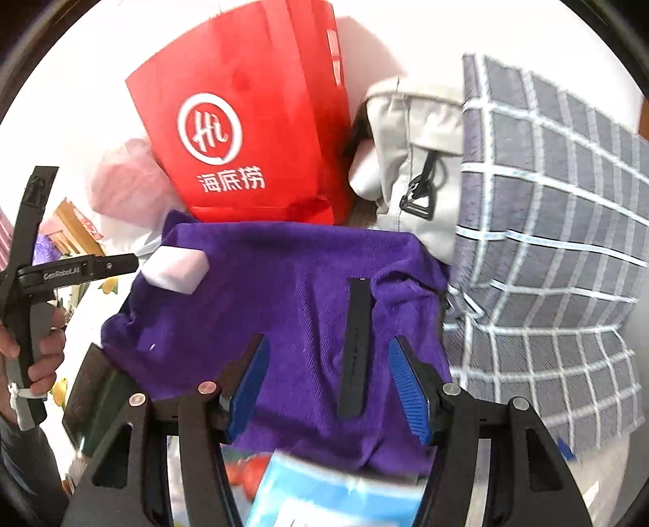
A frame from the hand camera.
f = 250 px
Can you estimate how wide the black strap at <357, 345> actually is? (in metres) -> Roughly 0.02 m.
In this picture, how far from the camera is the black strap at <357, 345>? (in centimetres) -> I'd estimate 20 cm.
